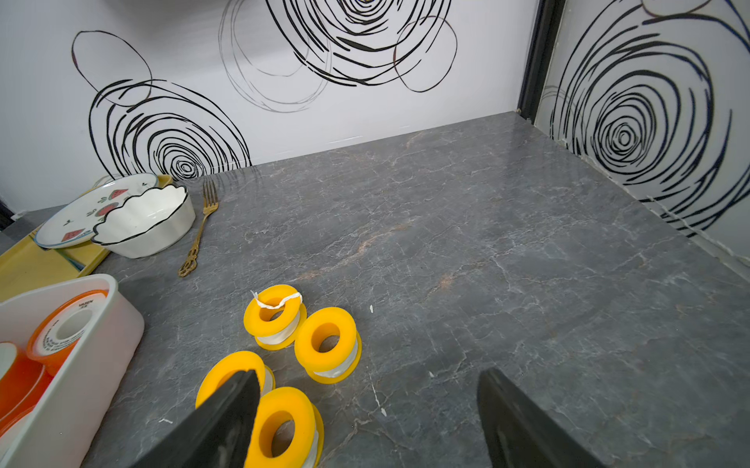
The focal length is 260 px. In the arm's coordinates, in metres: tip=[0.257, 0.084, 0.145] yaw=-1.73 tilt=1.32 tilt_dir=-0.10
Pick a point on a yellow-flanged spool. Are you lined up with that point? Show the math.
Yellow-flanged spool: at (329, 366)
Spot straight below the gripper: (411, 466)
Gap right in the picture ≈ -0.059 m
Gap up in the picture ≈ 0.057 m
Picture right, in the arm's axes = (cos(yaw), sin(yaw)) = (cos(-1.73), sin(-1.73)) = (-0.159, -0.987)
Picture up, in the arm's axes = (-sin(yaw), cos(yaw)) = (0.987, -0.159)
Move = gap right × picture right + gap up × picture up = -0.059 × (-0.159, -0.987) + 0.057 × (0.987, -0.159) = (0.066, 0.049) m
Target = tip + move = (0.257, 0.084) + (0.066, 0.049) = (0.323, 0.133) m
Distance to move = √(0.066² + 0.049²) = 0.082 m
Lined up (within 0.02 m)? 0.082 ≥ 0.02, so no
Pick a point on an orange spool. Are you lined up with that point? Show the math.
Orange spool: at (58, 332)
Spot straight below the gripper: (411, 466)
Gap right in the picture ≈ -0.331 m
Gap up in the picture ≈ 0.092 m
Picture right, in the arm's axes = (cos(yaw), sin(yaw)) = (cos(-1.73), sin(-1.73)) = (-0.159, -0.987)
Picture up, in the arm's axes = (-sin(yaw), cos(yaw)) = (0.987, -0.159)
Move = gap right × picture right + gap up × picture up = -0.331 × (-0.159, -0.987) + 0.092 × (0.987, -0.159) = (0.143, 0.312) m
Target = tip + move = (0.257, 0.084) + (0.143, 0.312) = (0.400, 0.396) m
Distance to move = √(0.143² + 0.312²) = 0.343 m
Lined up (within 0.02 m)? 0.343 ≥ 0.02, so no
